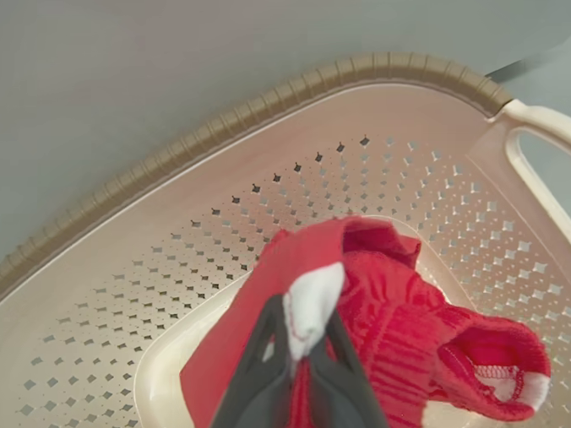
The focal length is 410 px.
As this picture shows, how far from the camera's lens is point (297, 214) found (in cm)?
21.9

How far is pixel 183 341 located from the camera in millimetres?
226

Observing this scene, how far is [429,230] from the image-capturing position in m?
0.211

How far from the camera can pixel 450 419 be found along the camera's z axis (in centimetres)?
20.5

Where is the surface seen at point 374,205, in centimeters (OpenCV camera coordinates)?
(4.9, -0.4, 22.6)

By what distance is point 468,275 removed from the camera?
0.197 m

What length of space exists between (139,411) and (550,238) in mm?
213

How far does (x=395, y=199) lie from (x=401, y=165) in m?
0.027

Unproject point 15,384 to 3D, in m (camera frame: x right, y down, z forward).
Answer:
(-0.120, 0.076, 0.177)

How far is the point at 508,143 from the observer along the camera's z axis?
0.484 ft

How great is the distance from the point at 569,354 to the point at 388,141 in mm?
116

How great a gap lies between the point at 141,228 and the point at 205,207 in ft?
0.092

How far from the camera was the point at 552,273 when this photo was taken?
0.151 meters

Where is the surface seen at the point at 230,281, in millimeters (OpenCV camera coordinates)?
(-31, 39, 231)

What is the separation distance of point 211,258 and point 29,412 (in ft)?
0.357

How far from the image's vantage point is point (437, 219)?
0.202 meters

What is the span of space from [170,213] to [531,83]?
261 mm

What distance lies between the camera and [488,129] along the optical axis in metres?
0.150
